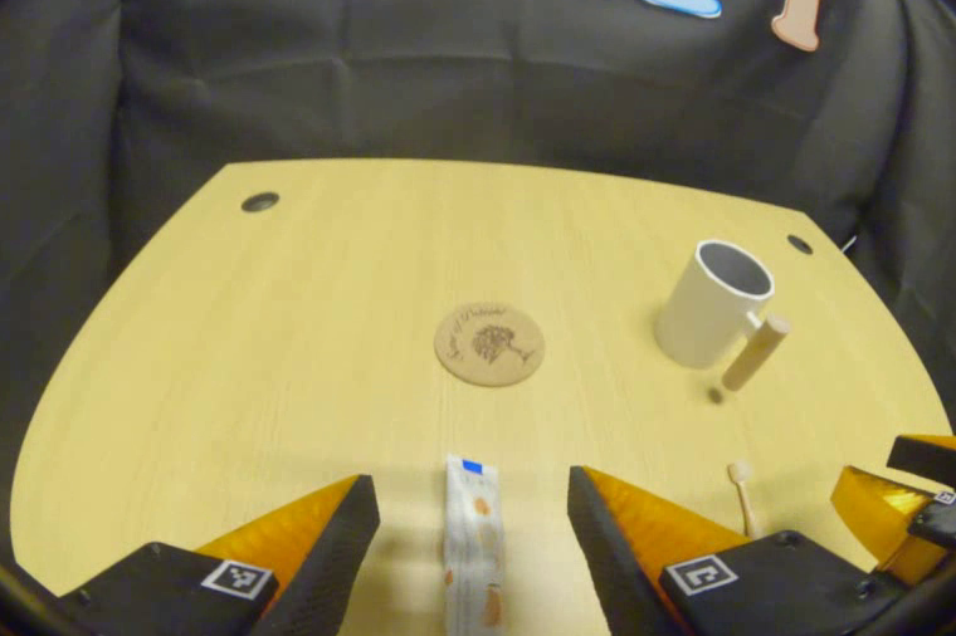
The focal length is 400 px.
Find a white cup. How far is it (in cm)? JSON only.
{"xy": [721, 294], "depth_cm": 27.9}
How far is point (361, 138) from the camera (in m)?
0.656
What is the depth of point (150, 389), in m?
0.265
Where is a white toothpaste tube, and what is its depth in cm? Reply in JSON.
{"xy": [476, 562], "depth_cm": 18.9}
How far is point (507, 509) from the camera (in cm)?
23.4
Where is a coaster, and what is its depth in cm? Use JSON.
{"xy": [487, 338], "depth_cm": 34.6}
